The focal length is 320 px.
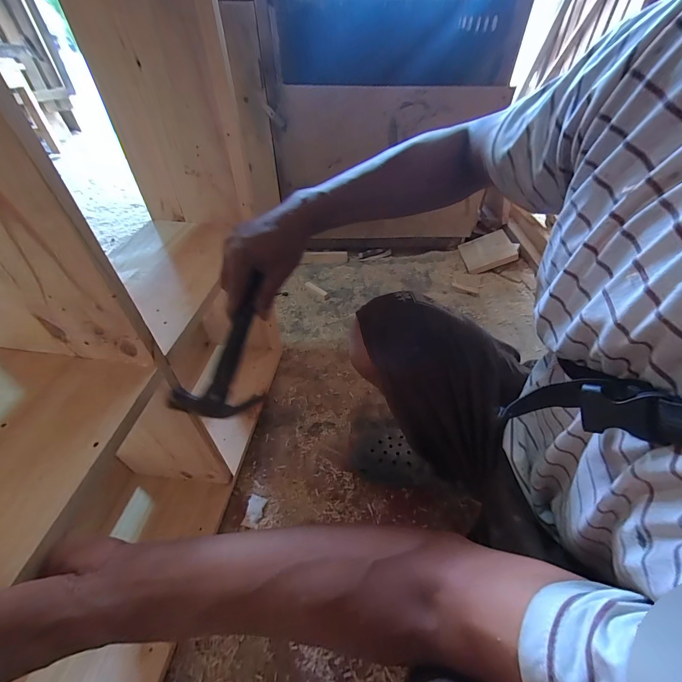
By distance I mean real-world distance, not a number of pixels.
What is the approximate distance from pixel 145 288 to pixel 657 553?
1.949 feet

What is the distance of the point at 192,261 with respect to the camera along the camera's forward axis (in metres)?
0.54

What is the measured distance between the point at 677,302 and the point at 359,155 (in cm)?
106.3

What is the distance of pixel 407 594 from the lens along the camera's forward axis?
236 mm

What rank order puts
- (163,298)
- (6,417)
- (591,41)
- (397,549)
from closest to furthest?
(397,549), (6,417), (163,298), (591,41)

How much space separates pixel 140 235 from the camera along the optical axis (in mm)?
602

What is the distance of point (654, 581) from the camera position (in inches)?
6.52

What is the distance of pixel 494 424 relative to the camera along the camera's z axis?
38.0 cm

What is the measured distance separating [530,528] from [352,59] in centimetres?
132.9

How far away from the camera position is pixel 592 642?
157 mm

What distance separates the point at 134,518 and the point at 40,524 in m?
0.39

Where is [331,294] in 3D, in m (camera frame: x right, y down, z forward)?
(-0.029, -0.157, 1.077)

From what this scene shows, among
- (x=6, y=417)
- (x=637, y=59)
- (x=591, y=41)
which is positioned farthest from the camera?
(x=591, y=41)

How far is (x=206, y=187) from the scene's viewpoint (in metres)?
0.59

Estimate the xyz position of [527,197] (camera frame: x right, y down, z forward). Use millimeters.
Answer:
(182, -139, 306)

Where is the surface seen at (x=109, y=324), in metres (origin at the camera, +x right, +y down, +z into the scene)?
(-0.241, -0.017, 0.337)

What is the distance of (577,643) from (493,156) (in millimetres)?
385

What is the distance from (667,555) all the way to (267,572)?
24.7 cm

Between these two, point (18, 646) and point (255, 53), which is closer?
point (18, 646)

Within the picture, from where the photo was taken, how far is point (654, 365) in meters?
0.18

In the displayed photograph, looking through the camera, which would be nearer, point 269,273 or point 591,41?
point 269,273

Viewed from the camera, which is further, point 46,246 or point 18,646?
point 46,246

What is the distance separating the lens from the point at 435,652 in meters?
0.22
